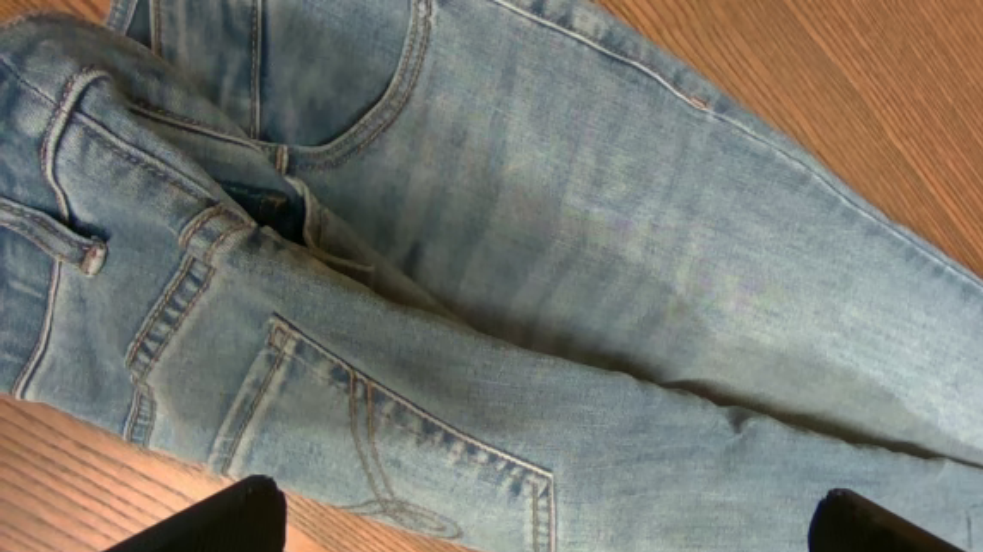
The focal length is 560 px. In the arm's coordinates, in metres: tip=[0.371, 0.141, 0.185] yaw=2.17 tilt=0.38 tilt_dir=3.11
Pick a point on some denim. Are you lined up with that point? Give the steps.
Denim: pixel (521, 310)
Going straight down, the gripper lands at: (465, 323)
Gap right in the image ≈ 0.029 m
Gap up in the image ≈ 0.004 m
Image right, in the arm's axes = (cos(yaw), sin(yaw)) = (cos(2.17), sin(2.17)) = (-0.564, 0.826)
Image up, in the arm's axes = (-sin(yaw), cos(yaw)) = (-0.826, -0.564)
Move = gap right · image right + gap up · image up = 0.029 · (-0.564, 0.826) + 0.004 · (-0.826, -0.564) = (-0.020, 0.022) m
New position = tip + move = (0.371, 0.141) + (-0.020, 0.022) = (0.351, 0.163) m
Distance to move = √((-0.020)² + 0.022²) = 0.030 m
Lined up (within 0.02 m)? 0.030 ≥ 0.02, so no
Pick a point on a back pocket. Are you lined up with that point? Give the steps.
Back pocket: pixel (322, 430)
Going straight down, the gripper lands at: (465, 323)
Gap right in the image ≈ -0.063 m
Gap up in the image ≈ -0.038 m
Image right, in the arm's axes = (cos(yaw), sin(yaw)) = (cos(2.17), sin(2.17)) = (-0.564, 0.826)
Image up, in the arm's axes = (-sin(yaw), cos(yaw)) = (-0.826, -0.564)
Move = gap right · image right + gap up · image up = -0.063 · (-0.564, 0.826) + (-0.038) · (-0.826, -0.564) = (0.067, -0.031) m
New position = tip + move = (0.371, 0.141) + (0.067, -0.031) = (0.438, 0.110) m
Distance to move = √(0.067² + (-0.031)²) = 0.074 m
Lined up (within 0.02 m)? 0.074 ≥ 0.02, so no
